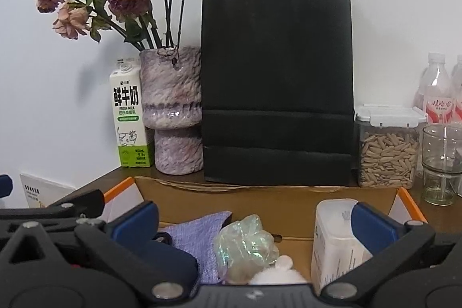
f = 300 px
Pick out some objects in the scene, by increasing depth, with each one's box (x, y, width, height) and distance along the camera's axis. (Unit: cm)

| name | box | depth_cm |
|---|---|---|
| purple cloth | [162, 211, 69, 73] | 32.0 |
| cardboard box | [135, 177, 261, 104] | 32.9 |
| dried rose | [53, 1, 36, 39] | 42.2 |
| clear plastic food container | [355, 105, 71, 84] | 42.4 |
| plastic bottle | [415, 53, 39, 70] | 43.5 |
| marbled vase | [140, 47, 63, 128] | 50.5 |
| milk carton | [110, 60, 43, 107] | 59.4 |

